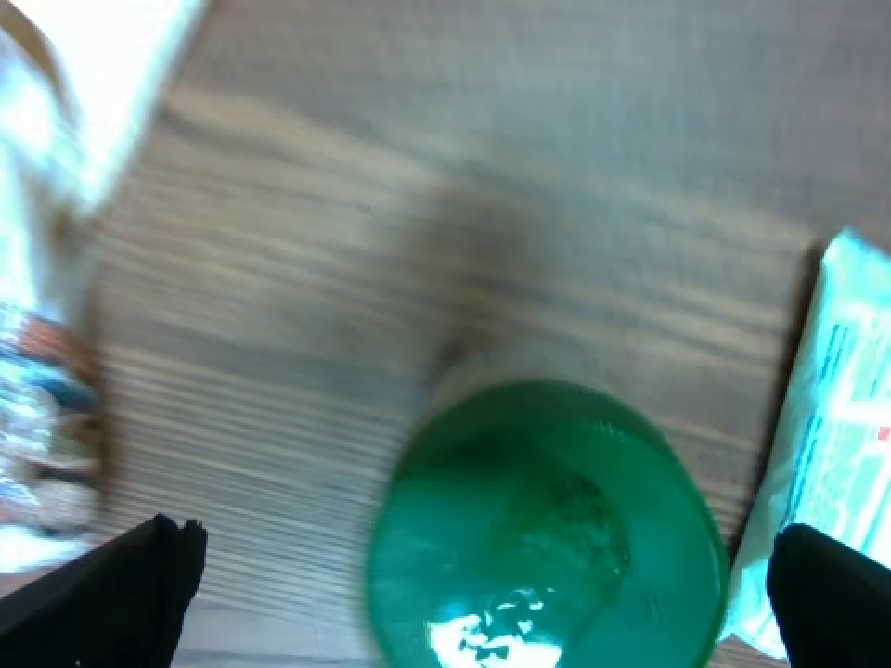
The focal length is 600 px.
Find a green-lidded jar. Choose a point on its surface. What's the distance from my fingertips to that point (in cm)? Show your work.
Where the fingertips would meet: pixel (483, 552), depth ≈ 9.5 cm
Green-lidded jar: pixel (546, 566), depth ≈ 10.0 cm
Ahead = object depth − fingertip depth = 10.0 − 9.5 = 0.5 cm
Right of the fingertips ≈ 1.1 cm
Down from the fingertips ≈ 0.4 cm
Straight-line distance = √(ahead² + right² + down²) = √(0.5² + 1.1² + 0.4²) = 1.3 cm
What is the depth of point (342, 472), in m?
0.192
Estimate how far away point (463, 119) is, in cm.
17.6
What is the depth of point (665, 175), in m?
0.177
